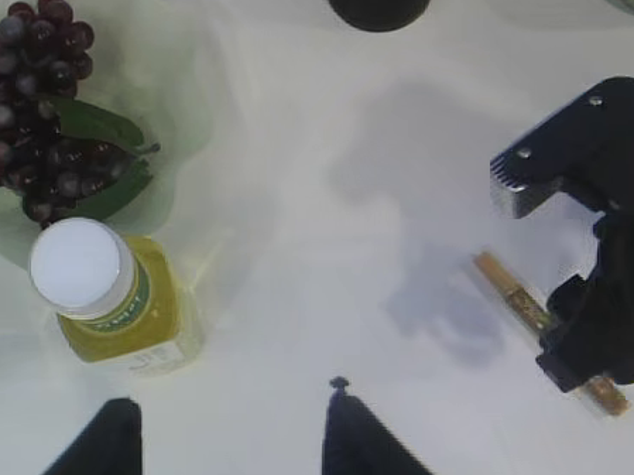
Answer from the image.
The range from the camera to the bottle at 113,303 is 29.1 cm.
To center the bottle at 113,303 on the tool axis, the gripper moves 4.8 cm left and 4.7 cm down.
